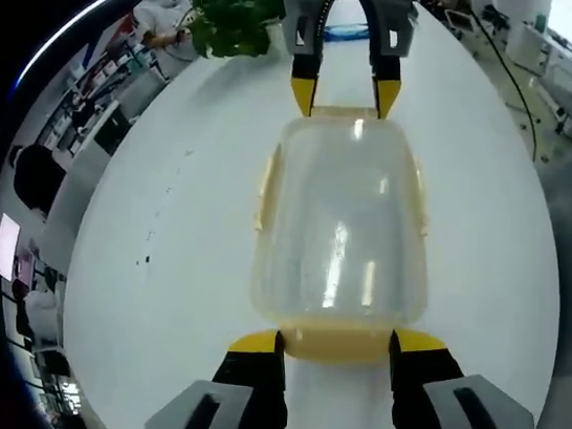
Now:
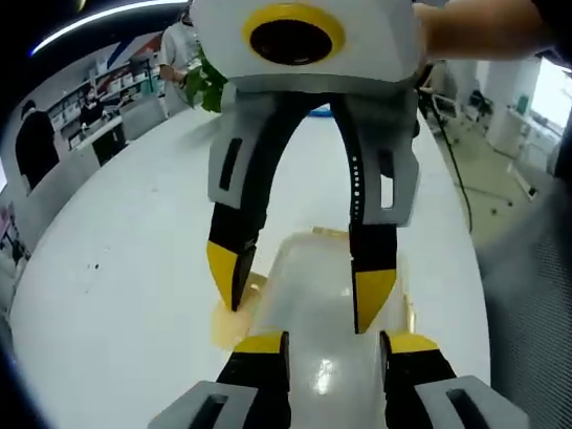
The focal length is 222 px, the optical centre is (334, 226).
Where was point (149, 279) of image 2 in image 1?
[219, 252]
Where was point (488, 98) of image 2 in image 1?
[503, 13]
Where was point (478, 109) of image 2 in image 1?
[493, 23]
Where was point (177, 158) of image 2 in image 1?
[201, 112]
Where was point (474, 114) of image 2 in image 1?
[489, 28]
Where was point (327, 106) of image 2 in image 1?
[353, 28]
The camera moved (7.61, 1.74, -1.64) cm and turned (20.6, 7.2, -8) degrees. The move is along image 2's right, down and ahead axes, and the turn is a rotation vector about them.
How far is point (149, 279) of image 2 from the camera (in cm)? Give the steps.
Same point in image 1: (219, 252)
Lens distortion: too large to triangulate
Depth ~ 21.5 cm
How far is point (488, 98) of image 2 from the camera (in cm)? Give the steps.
Same point in image 1: (503, 13)
Lens distortion: too large to triangulate
Depth ~ 269.7 cm
